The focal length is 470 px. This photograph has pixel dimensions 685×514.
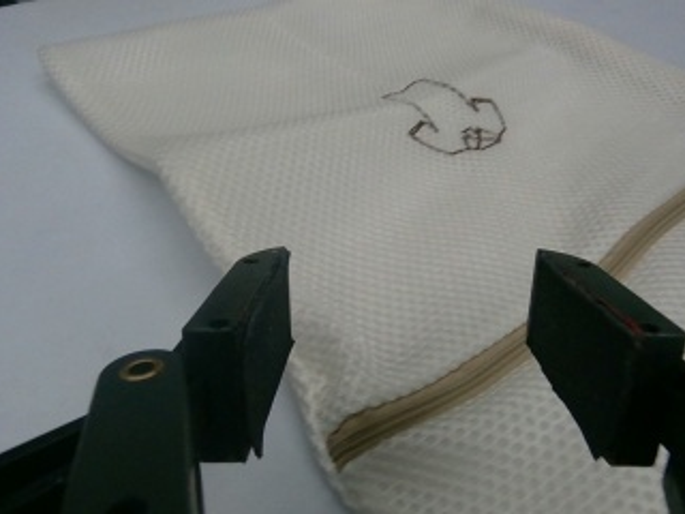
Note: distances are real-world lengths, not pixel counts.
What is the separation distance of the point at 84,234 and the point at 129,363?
15.1cm

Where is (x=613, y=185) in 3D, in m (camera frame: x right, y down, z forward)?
(0.133, -0.035, 0.220)

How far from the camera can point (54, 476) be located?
63mm

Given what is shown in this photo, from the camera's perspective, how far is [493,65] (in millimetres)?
298

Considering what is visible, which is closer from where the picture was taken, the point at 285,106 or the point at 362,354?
the point at 362,354

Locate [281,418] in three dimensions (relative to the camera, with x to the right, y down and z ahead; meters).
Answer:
(-0.020, 0.053, 0.152)

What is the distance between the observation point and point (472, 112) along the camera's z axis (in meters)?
0.261

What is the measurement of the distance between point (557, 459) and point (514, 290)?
0.068m

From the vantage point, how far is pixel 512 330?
0.165 meters

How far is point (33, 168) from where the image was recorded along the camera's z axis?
0.739 feet

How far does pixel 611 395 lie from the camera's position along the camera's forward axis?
0.232ft

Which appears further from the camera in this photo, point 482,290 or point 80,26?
point 80,26

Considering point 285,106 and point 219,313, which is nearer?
point 219,313

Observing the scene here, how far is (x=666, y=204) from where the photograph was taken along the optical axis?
209 mm

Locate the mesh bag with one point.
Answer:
(362, 204)

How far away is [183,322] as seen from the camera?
17.0cm

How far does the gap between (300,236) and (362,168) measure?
0.052m

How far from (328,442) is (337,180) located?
11.6 cm
